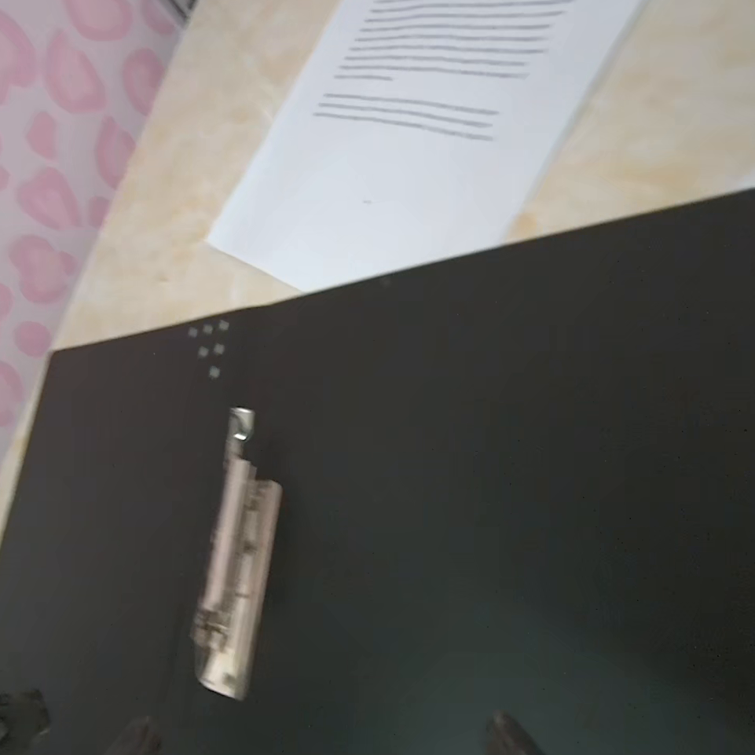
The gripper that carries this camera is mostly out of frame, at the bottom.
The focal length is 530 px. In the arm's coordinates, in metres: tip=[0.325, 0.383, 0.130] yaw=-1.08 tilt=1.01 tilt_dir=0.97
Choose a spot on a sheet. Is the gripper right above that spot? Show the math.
Sheet: pixel (451, 70)
Spot straight below the gripper: (514, 711)
Error right in the image ≈ 0.008 m, ignoring height (the point only appears left of the landing spot because of the viewpoint)
Error up in the image ≈ 0.295 m
Image right, in the arm's axes = (cos(yaw), sin(yaw)) = (cos(-1.08), sin(-1.08)) = (0.471, -0.882)
Image up, in the arm's axes = (-sin(yaw), cos(yaw)) = (0.882, 0.471)
Move = error right × image right + error up × image up = 0.008 × (0.471, -0.882) + 0.295 × (0.882, 0.471) = (0.264, 0.132) m
Goal = tip + move = (0.325, 0.383) + (0.264, 0.132) = (0.589, 0.515) m
Length of the move = √(0.264² + 0.132²) = 0.295 m
Lined up (within 0.02 m)? 0.295 ≥ 0.02, so no
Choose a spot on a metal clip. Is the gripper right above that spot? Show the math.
Metal clip: pixel (225, 620)
Spot straight below the gripper: (514, 711)
Error right in the image ≈ -0.136 m
Error up in the image ≈ 0.035 m
Image right, in the arm's axes = (cos(yaw), sin(yaw)) = (cos(-1.08), sin(-1.08)) = (0.471, -0.882)
Image up, in the arm's axes = (-sin(yaw), cos(yaw)) = (0.882, 0.471)
Move = error right × image right + error up × image up = -0.136 × (0.471, -0.882) + 0.035 × (0.882, 0.471) = (-0.033, 0.136) m
Goal = tip + move = (0.325, 0.383) + (-0.033, 0.136) = (0.292, 0.519) m
Length of the move = √((-0.033)² + 0.136²) = 0.140 m
Lined up (within 0.02 m)? 0.140 ≥ 0.02, so no
